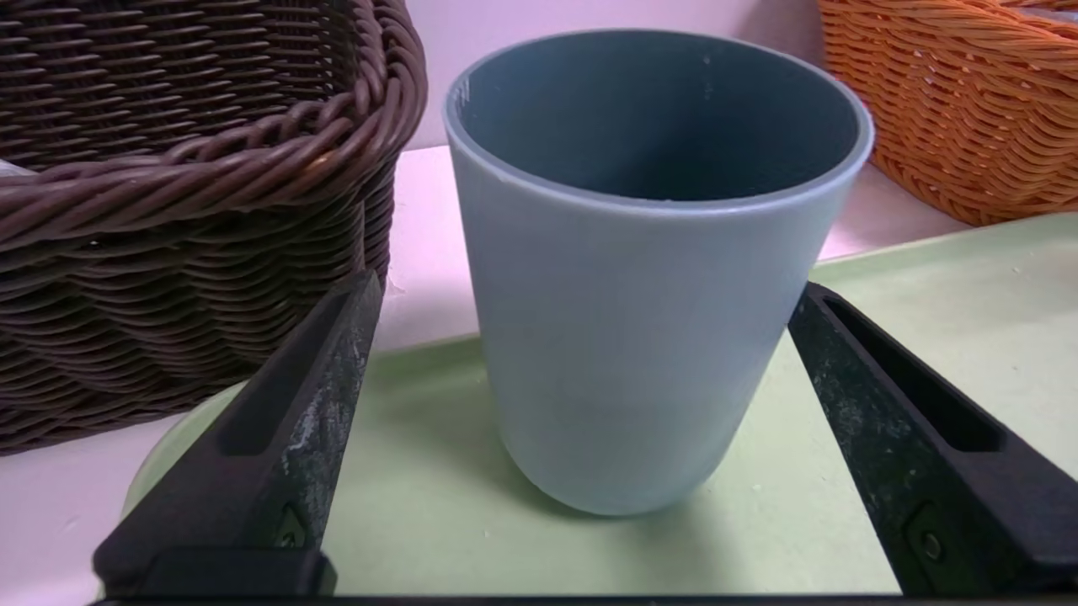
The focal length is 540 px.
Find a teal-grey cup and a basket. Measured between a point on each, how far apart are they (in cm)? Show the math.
Teal-grey cup: at (660, 148), depth ≈ 12.7 cm
Basket: at (211, 119), depth ≈ 24.9 cm
Gap across the image ≈ 18.7 cm
Depth gap = 24.9 - 12.7 = 12.2 cm
Straight-line distance = √(gap across the image² + depth gap²) = √(18.7² + 12.2²) = 22.3 cm
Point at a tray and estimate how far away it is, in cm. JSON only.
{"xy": [447, 527], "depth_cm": 14.4}
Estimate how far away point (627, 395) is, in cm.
10.2
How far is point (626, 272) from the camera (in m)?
0.078
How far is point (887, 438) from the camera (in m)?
0.086
